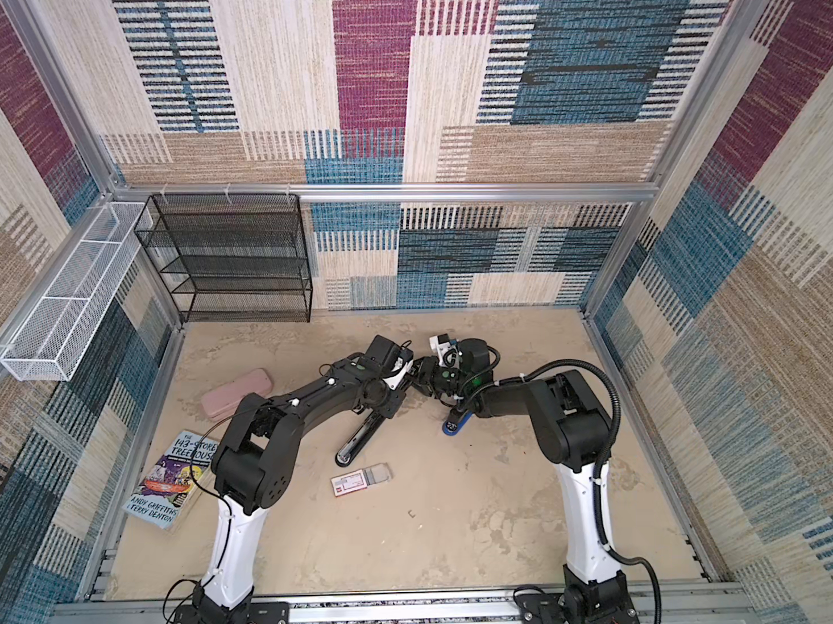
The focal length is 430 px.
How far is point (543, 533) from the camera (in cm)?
85.4
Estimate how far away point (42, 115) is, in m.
0.77
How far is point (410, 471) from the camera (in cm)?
93.1
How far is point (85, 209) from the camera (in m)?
0.89
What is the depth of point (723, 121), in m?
0.81
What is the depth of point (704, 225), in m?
0.86
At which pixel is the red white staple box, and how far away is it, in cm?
(352, 481), 90.5 cm
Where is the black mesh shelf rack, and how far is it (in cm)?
(223, 257), 112.5 cm
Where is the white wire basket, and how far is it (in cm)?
(53, 340), 71.8 cm
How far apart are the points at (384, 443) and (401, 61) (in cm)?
76.3
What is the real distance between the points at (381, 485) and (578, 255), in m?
0.80
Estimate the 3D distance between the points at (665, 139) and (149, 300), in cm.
127.0
